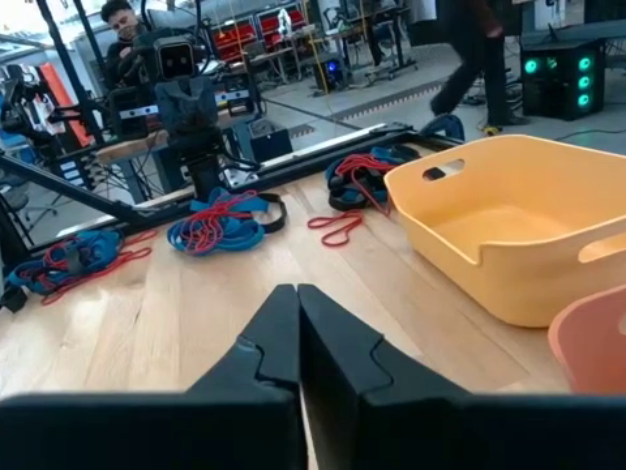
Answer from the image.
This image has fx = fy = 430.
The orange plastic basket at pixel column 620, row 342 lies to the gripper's right.
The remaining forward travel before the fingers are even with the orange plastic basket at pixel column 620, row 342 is 3.1 inches.
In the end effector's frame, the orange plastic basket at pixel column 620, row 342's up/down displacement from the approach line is 2.6 inches down.
